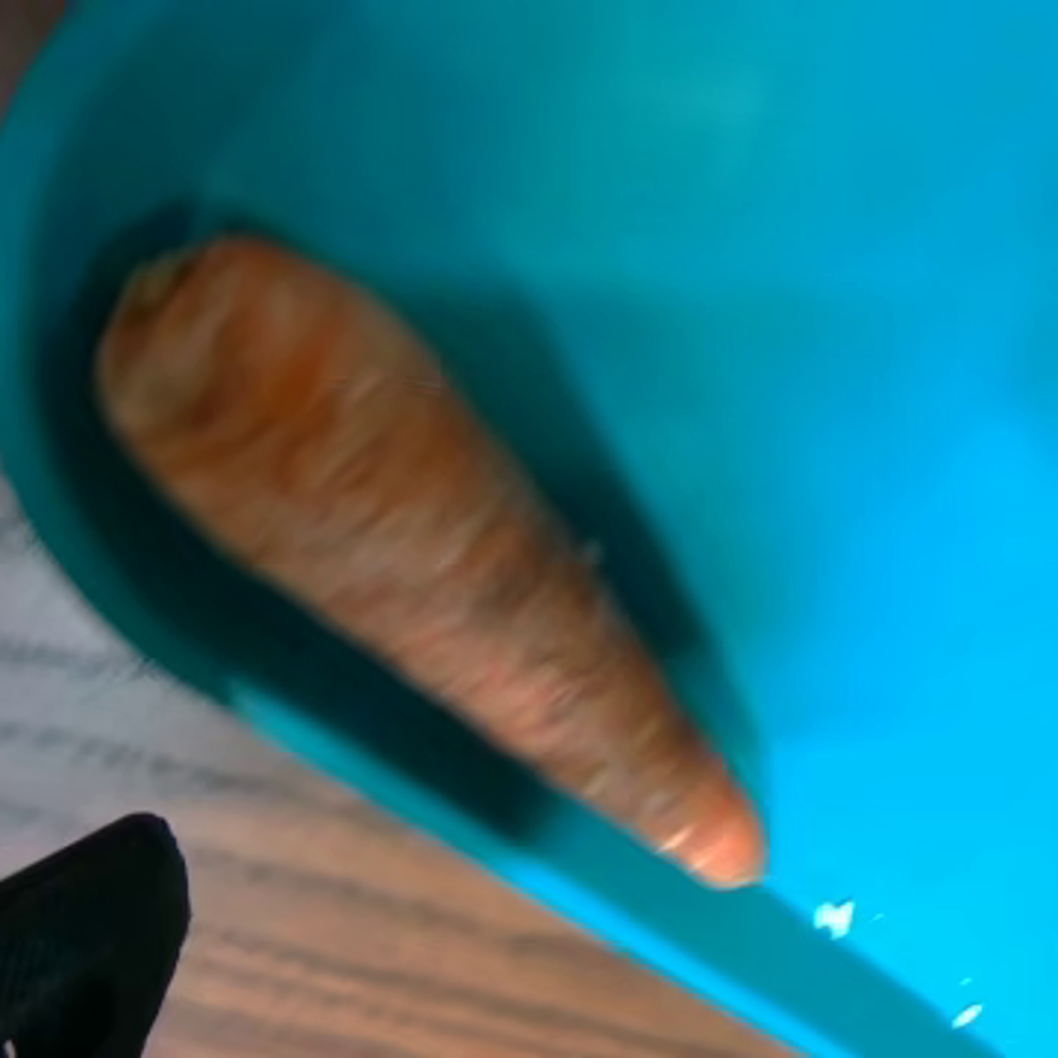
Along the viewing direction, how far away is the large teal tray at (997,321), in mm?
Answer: 127 mm
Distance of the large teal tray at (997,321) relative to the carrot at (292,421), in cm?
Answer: 9.2 cm
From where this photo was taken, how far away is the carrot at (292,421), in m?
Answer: 0.081 m
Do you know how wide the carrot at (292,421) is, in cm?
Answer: 2.4 cm
